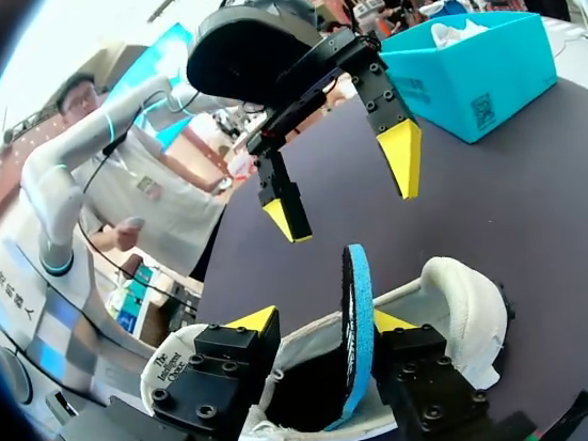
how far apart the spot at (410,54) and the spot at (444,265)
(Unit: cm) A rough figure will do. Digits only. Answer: 30
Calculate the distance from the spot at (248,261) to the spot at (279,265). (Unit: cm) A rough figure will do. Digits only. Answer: 11
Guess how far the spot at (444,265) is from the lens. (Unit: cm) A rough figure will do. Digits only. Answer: 7
